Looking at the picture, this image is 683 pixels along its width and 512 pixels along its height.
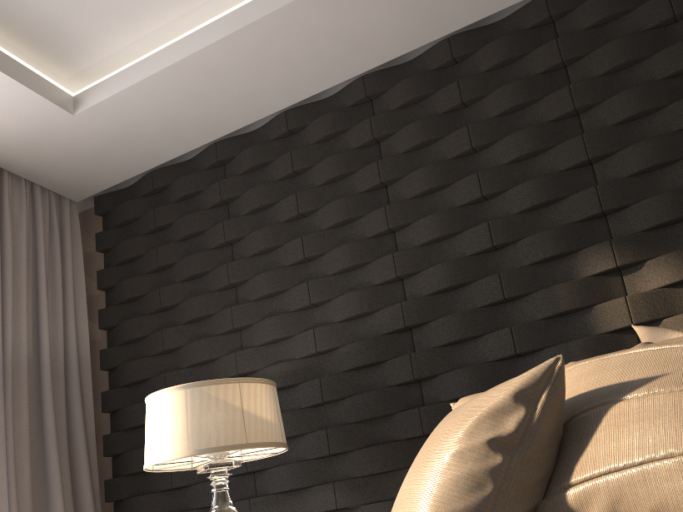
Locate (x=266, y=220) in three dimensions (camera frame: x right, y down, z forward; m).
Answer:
(-0.33, -0.16, 3.24)

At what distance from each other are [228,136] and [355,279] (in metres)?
1.08

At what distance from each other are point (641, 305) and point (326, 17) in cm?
151

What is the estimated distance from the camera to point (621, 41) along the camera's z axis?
2.50 metres

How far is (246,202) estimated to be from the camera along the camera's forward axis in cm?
329

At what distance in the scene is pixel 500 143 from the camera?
2.69 m

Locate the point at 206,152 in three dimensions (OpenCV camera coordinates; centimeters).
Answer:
(-63, -48, 349)

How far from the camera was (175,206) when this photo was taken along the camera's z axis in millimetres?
3537

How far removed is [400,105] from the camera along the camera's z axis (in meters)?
2.96

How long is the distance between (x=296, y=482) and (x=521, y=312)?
1090 mm

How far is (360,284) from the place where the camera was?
9.54 feet

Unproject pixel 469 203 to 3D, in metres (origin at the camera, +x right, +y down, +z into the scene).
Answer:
(0.48, -0.20, 2.72)

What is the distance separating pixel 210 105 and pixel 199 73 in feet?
0.77

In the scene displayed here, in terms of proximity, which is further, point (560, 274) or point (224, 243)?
point (224, 243)

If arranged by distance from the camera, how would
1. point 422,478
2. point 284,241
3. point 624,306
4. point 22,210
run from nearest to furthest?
point 422,478 < point 624,306 < point 284,241 < point 22,210

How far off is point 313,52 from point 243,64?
28 centimetres

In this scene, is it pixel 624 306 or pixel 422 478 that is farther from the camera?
pixel 624 306

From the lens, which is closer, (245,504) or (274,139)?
(245,504)

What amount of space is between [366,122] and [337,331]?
2.84ft

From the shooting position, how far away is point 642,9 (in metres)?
2.51

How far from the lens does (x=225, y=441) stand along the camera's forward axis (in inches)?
88.9

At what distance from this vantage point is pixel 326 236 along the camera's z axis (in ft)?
9.93

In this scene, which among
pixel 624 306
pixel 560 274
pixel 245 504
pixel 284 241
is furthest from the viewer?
pixel 284 241
